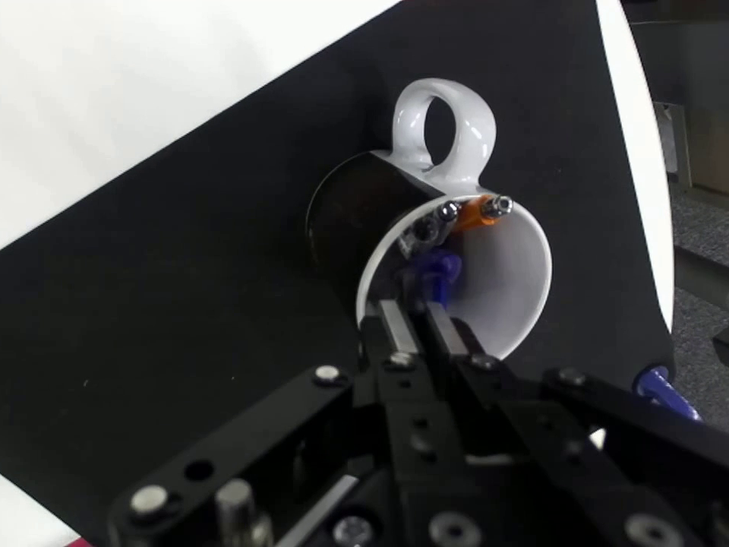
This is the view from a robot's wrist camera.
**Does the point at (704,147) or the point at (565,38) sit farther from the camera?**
point at (704,147)

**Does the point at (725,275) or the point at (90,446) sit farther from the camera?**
point at (725,275)

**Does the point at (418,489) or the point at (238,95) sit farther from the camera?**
point at (238,95)

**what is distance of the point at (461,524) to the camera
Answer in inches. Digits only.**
2.9

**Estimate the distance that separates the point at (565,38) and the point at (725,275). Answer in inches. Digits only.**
14.6

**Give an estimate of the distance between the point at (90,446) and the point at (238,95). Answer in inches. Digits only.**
9.0

